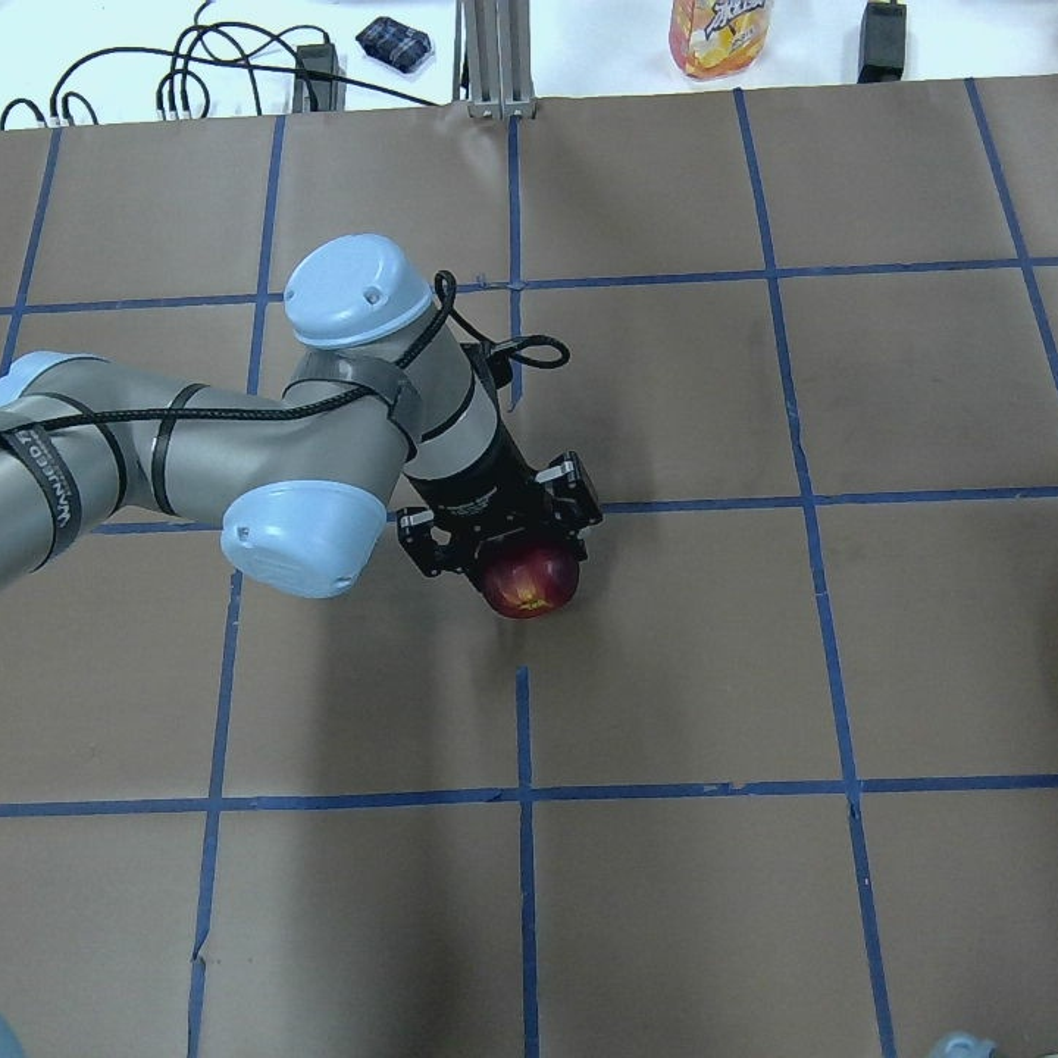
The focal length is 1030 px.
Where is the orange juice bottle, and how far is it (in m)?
(707, 38), 1.141 m
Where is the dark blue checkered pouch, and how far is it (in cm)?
(403, 47), 120.8 cm
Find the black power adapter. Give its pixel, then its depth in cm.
(329, 94), 116.5 cm
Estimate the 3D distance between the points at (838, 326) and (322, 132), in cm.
56.4
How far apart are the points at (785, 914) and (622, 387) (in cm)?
46.0
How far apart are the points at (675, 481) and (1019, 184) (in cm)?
46.8
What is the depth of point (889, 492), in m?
0.873
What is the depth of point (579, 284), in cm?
98.3
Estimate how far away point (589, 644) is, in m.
0.832
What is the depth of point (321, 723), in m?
0.818
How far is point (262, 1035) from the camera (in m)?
0.722
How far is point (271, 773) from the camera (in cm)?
80.1
